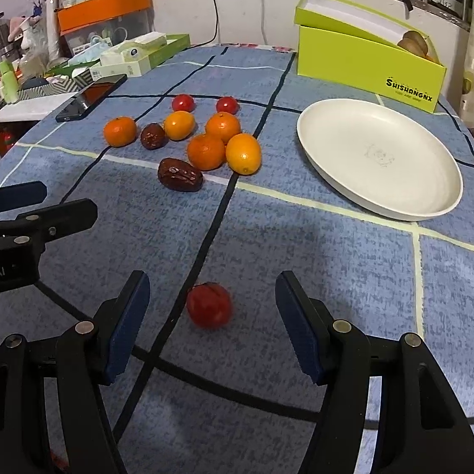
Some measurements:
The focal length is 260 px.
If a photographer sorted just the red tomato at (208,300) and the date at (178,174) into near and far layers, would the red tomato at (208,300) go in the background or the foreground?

the foreground

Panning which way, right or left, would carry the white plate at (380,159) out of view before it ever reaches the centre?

left

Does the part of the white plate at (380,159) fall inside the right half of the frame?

yes

